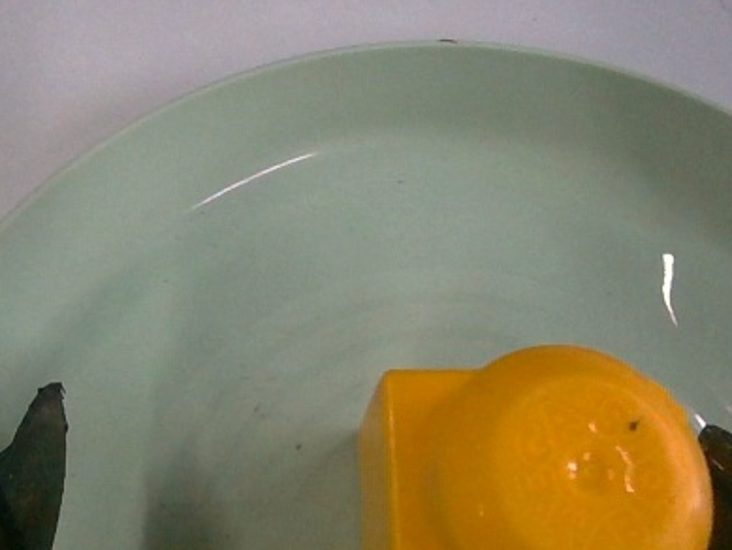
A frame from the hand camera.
<question>Relative to my gripper, is the yellow block on the left or the right?</question>
<answer>Right.</answer>
